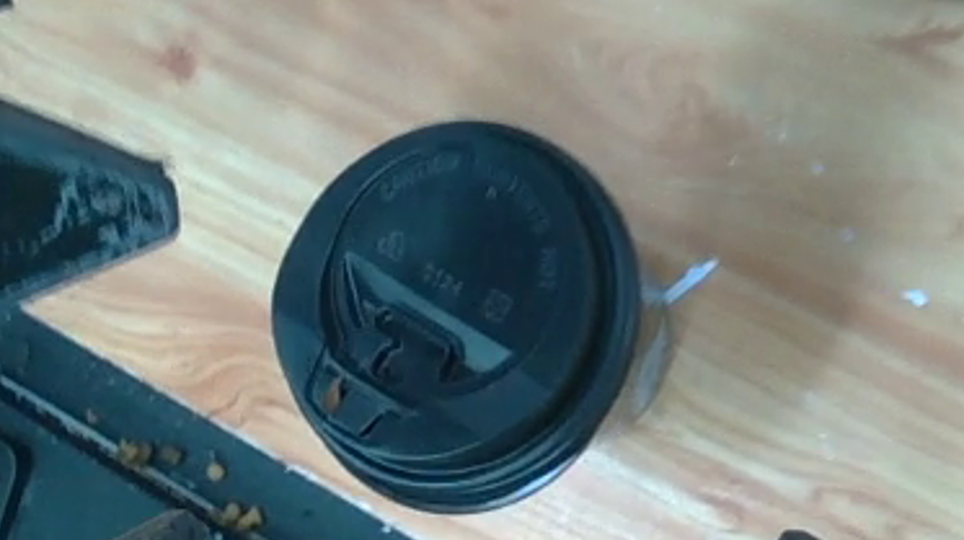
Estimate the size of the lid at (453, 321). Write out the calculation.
Real span: about 8.4 cm
Edges: (318, 430), (607, 199)
Apparent span = sqrt((607 - 318)^2 + (430 - 199)^2) = 370 px
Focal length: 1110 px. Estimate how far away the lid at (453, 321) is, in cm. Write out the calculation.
Depth = focal length * real span / apparent span = 1110 * 8.4 / 370 = 25.2 cm
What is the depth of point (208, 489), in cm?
43.5
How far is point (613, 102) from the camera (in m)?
0.346
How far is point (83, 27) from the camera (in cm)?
42.9
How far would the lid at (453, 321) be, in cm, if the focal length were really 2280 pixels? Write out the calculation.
Depth = focal length * real span / apparent span = 2280 * 8.4 / 370 = 51.8 cm
